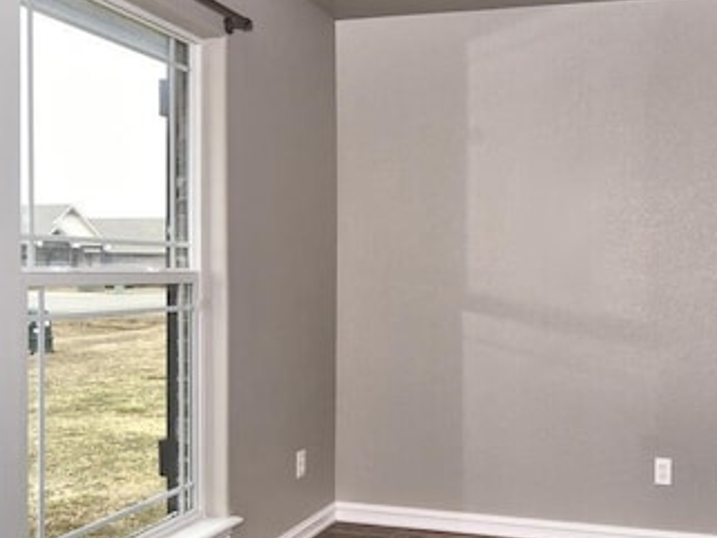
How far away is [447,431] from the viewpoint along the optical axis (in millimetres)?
3738

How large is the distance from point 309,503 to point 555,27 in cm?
241

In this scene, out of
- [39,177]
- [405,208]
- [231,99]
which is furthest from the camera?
[405,208]

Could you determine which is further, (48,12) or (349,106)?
(349,106)

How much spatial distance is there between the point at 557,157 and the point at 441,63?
0.71 m

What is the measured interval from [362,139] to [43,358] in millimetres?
1882

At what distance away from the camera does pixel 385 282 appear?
3871 millimetres

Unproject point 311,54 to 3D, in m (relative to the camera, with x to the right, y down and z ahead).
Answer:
(-0.19, -0.97, 3.73)

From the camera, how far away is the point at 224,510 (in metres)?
3.13

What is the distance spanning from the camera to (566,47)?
11.5 feet

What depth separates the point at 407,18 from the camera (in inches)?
150

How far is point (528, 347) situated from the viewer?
3593mm

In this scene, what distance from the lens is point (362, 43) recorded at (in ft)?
12.8

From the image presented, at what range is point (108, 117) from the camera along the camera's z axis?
277 cm

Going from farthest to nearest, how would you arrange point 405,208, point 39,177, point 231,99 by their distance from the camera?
point 405,208
point 231,99
point 39,177

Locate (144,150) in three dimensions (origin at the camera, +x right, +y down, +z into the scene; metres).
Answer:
(-0.71, -0.41, 2.93)

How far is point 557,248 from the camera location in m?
3.54

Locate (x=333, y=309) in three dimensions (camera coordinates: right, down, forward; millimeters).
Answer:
(-101, 191, 3923)

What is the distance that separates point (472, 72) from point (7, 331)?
7.39ft

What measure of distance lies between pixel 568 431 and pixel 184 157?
6.47ft

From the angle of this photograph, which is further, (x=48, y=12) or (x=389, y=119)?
(x=389, y=119)

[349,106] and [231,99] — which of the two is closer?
[231,99]

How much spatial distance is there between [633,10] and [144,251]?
2243 mm
